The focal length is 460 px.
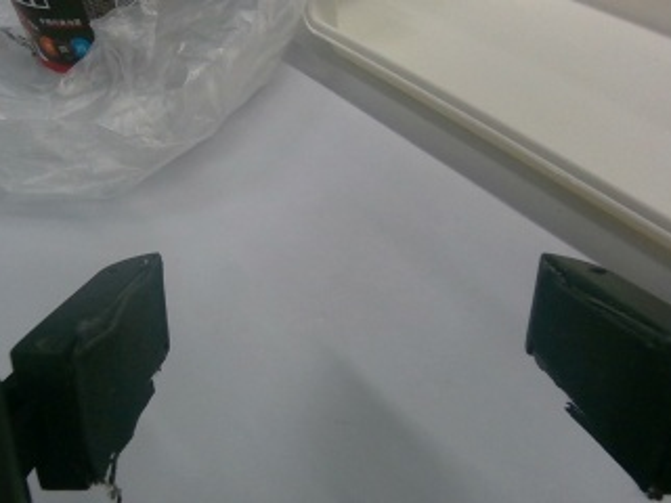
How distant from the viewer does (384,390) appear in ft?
0.493

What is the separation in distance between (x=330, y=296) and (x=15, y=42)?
237mm

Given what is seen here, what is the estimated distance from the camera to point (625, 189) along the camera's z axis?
8.42 inches

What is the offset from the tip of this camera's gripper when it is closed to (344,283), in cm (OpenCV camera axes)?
(0.2, 0.6, 6.0)

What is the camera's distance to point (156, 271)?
86 millimetres

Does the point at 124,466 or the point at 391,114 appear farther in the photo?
the point at 391,114

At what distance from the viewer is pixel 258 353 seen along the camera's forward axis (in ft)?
0.504

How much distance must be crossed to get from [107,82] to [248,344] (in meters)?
0.130

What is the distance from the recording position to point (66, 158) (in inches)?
6.46

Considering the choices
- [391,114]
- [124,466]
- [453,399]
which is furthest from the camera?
[391,114]

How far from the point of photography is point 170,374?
147 mm

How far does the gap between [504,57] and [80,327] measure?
0.278 meters

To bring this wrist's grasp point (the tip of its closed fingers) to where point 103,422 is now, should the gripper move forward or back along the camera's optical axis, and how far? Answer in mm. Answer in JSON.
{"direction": "back", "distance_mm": 47}

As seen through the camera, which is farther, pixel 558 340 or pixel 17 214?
pixel 17 214

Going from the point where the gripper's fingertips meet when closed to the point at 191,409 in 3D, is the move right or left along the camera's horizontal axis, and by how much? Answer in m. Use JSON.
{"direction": "left", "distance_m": 0.047}

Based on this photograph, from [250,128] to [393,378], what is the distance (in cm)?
13.5

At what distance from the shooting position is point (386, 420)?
0.145m

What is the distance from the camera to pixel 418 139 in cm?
22.2

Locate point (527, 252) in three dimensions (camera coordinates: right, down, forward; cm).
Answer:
(7.6, 0.0, 18.7)

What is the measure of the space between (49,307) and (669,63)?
1.141ft

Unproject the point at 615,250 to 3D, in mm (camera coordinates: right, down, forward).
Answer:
(113, 0, 191)

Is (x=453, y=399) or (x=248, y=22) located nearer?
(x=453, y=399)

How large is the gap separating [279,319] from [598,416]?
0.342 ft

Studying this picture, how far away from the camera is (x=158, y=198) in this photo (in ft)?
0.618

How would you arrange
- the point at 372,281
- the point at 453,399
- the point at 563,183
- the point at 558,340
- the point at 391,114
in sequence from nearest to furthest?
1. the point at 558,340
2. the point at 453,399
3. the point at 372,281
4. the point at 563,183
5. the point at 391,114

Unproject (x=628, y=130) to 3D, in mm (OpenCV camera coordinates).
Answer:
(147, -61, 239)

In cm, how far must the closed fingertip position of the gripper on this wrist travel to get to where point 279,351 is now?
5.5
